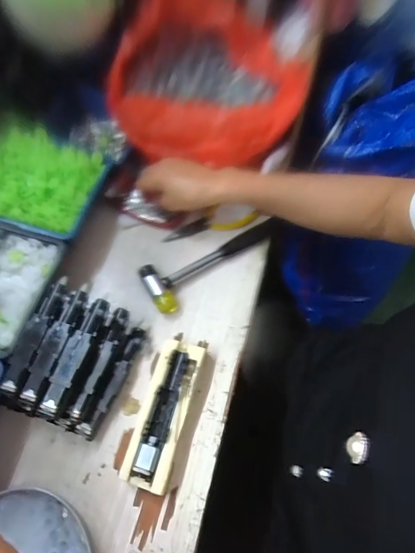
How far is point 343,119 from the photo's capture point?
1.640 feet

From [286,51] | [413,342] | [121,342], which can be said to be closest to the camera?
[413,342]

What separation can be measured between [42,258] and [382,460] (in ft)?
1.345

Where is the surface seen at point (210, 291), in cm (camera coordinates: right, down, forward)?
(0.3, 1.8, 44.3)

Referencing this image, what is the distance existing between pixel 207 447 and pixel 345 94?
485 mm

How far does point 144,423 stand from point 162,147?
33.7cm

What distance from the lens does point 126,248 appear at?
0.475 metres

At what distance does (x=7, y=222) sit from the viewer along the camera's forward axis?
0.422 meters

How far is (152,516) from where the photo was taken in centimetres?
34.6

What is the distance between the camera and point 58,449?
36.7cm

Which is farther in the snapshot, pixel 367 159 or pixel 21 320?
pixel 367 159

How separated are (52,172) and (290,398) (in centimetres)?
43.9

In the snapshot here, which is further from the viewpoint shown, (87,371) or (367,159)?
(367,159)

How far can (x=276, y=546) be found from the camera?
0.405m

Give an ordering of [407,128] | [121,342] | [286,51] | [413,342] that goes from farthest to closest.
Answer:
[286,51] > [407,128] > [121,342] > [413,342]

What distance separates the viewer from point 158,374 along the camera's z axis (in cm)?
38.2

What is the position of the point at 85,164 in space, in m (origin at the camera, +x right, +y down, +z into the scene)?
(-0.166, -0.151, 0.467)

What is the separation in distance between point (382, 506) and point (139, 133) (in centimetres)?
48.9

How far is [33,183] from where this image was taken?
17.50 inches

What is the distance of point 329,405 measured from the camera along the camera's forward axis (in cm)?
41.2

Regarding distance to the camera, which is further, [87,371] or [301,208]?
[301,208]

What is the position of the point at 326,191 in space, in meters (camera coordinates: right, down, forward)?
(0.130, -0.094, 0.388)

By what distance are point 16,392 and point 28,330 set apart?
6.2 centimetres
